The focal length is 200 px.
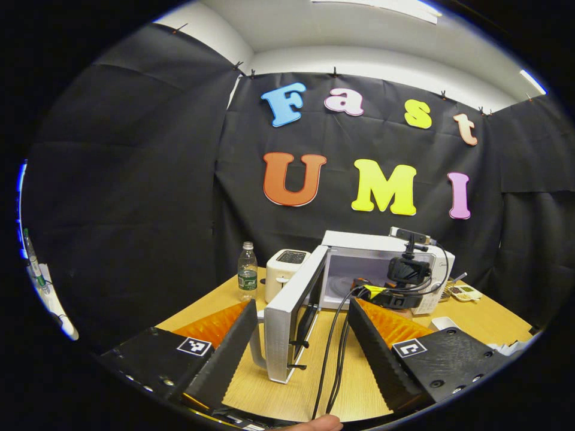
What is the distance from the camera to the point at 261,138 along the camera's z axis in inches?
35.49

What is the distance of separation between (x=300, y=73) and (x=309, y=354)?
1437mm

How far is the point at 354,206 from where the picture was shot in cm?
85.0

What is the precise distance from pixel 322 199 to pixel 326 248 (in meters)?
0.453

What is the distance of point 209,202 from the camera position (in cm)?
87.3

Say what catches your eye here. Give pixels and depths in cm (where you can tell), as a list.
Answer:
- table [293,392]
- white toaster [286,269]: 49.9 cm
- water bottle [247,272]
- white microwave [374,254]: 43.5 cm
- small tray [464,292]

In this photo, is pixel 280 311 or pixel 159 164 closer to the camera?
pixel 280 311

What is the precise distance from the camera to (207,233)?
0.877 m

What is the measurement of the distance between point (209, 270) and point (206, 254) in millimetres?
101

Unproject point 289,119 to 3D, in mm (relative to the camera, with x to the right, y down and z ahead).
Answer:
(-2, -570, 888)

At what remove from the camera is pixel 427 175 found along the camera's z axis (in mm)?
768

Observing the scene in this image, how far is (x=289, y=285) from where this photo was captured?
23.2 centimetres

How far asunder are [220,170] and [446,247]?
4.038 feet

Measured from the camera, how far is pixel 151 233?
635 millimetres

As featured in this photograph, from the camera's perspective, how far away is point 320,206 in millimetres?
870

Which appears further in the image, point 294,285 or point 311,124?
point 311,124

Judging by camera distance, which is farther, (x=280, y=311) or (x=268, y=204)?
(x=268, y=204)

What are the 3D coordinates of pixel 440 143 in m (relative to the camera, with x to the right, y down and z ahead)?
(0.825, -0.462, 0.734)
